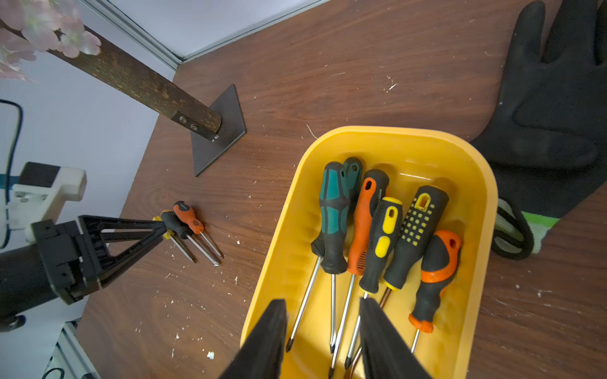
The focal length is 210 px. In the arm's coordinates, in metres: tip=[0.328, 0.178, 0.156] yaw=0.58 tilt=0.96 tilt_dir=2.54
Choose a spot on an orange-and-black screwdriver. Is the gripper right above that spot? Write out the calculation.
Orange-and-black screwdriver: at (441, 257)
Spot straight below the gripper: (386, 299)
Offset right in the image ≈ 0.052 m
Offset up in the image ≈ 0.032 m
Image right, in the arm's axes = (cos(yaw), sin(yaw)) = (cos(0.58), sin(0.58)) = (0.836, 0.548)
Image up, in the arm's axes = (-sin(yaw), cos(yaw)) = (-0.548, 0.836)
Move = offset right × image right + offset up × image up = 0.052 × (0.836, 0.548) + 0.032 × (-0.548, 0.836) = (0.026, 0.055) m
New position = tip + move = (0.328, 0.178) + (0.026, 0.055) = (0.354, 0.233) m
Distance to move = √(0.026² + 0.055²) = 0.061 m
Lined up (within 0.02 m)? 0.061 ≥ 0.02, so no
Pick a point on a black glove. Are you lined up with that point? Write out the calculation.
Black glove: at (542, 141)
Spot straight below the gripper: (386, 299)
Offset right in the image ≈ 0.138 m
Offset up in the image ≈ 0.110 m
Image right, in the arm's axes = (cos(yaw), sin(yaw)) = (cos(0.58), sin(0.58)) = (0.836, 0.548)
Image up, in the arm's axes = (-sin(yaw), cos(yaw)) = (-0.548, 0.836)
Move = offset right × image right + offset up × image up = 0.138 × (0.836, 0.548) + 0.110 × (-0.548, 0.836) = (0.055, 0.168) m
New position = tip + move = (0.328, 0.178) + (0.055, 0.168) = (0.383, 0.346) m
Distance to move = √(0.055² + 0.168²) = 0.177 m
Lined up (within 0.02 m)? 0.177 ≥ 0.02, so no
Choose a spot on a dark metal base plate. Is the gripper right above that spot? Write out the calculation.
Dark metal base plate: at (207, 150)
Spot straight below the gripper: (386, 299)
Offset right in the image ≈ -0.330 m
Offset up in the image ≈ 0.252 m
Image right, in the arm's axes = (cos(yaw), sin(yaw)) = (cos(0.58), sin(0.58)) = (0.836, 0.548)
Image up, in the arm's axes = (-sin(yaw), cos(yaw)) = (-0.548, 0.836)
Move = offset right × image right + offset up × image up = -0.330 × (0.836, 0.548) + 0.252 × (-0.548, 0.836) = (-0.414, 0.030) m
New position = tip + move = (0.328, 0.178) + (-0.414, 0.030) = (-0.086, 0.208) m
Distance to move = √((-0.414)² + 0.030²) = 0.415 m
Lined up (within 0.02 m)? 0.415 ≥ 0.02, so no
